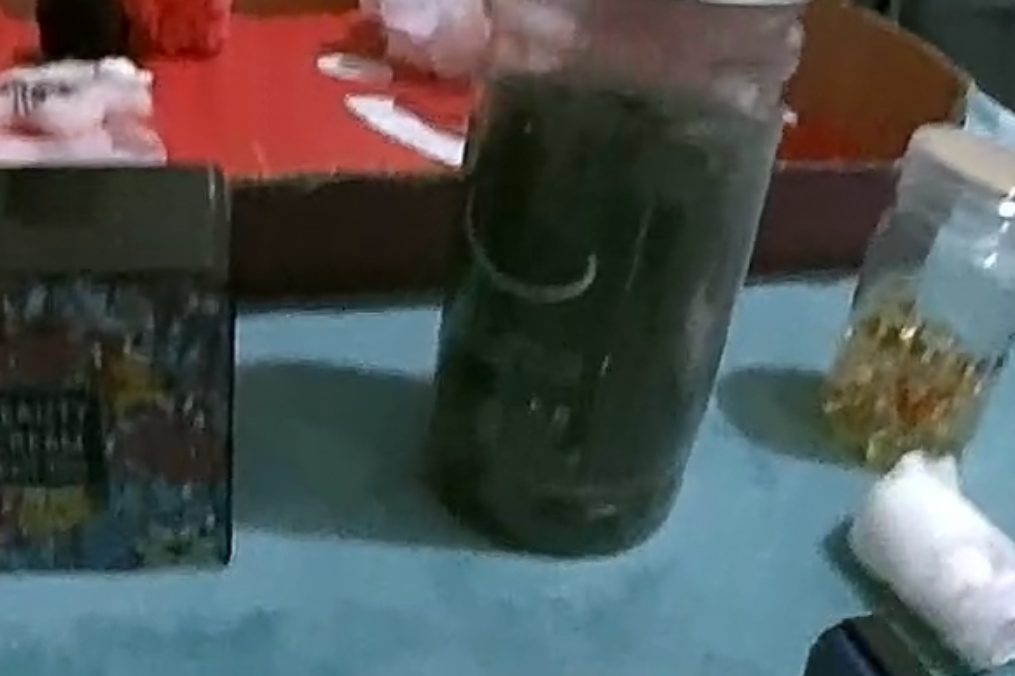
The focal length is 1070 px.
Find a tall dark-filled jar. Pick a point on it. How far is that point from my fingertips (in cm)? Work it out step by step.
Where the fingertips would meet: at (356, 600), depth ~ 13.1 cm
Tall dark-filled jar: at (621, 212), depth ~ 17.3 cm
Ahead = object depth - fingertip depth = 17.3 - 13.1 = 4.2 cm
Right of the fingertips ~ 4.3 cm
Down from the fingertips ~ -5.3 cm
Total distance = sqrt(ahead**2 + right**2 + down**2) = sqrt(4.2**2 + 4.3**2 + (-5.3)**2) = 8.0 cm
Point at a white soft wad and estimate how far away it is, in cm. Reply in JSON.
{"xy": [952, 561], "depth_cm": 19.1}
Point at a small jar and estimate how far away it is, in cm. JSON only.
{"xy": [944, 317], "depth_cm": 22.0}
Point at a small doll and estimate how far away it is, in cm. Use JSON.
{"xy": [79, 89], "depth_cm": 35.9}
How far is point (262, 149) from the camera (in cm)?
35.8
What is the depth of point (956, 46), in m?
0.858
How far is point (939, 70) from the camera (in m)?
0.307
